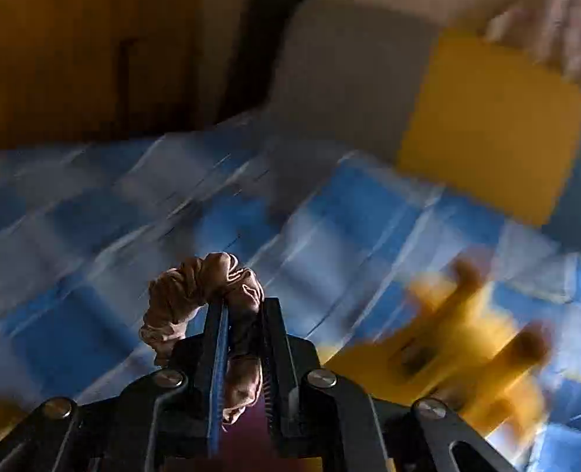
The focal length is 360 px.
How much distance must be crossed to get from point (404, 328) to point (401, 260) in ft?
1.14

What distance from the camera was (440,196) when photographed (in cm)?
62.7

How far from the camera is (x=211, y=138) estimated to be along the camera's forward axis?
71.5 centimetres

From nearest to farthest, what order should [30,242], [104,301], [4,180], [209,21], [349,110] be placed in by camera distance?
[104,301] → [30,242] → [4,180] → [349,110] → [209,21]

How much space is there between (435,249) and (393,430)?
516mm

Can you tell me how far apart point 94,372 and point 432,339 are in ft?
1.15

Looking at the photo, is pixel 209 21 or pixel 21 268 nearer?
pixel 21 268

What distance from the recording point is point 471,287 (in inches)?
6.74

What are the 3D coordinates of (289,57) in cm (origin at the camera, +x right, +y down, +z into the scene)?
(0.8, -44.3, 82.0)

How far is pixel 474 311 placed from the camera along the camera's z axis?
0.17m

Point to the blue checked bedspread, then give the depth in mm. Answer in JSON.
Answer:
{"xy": [46, 272], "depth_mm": 421}

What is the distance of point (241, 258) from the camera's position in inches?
19.93

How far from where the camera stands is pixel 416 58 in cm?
68.8

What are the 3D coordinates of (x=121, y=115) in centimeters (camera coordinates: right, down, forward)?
(-55.7, -39.9, 105.6)

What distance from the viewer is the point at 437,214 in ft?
1.94

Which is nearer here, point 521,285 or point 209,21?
point 521,285

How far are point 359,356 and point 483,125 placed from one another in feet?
2.20

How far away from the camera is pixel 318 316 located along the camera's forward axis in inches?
18.15
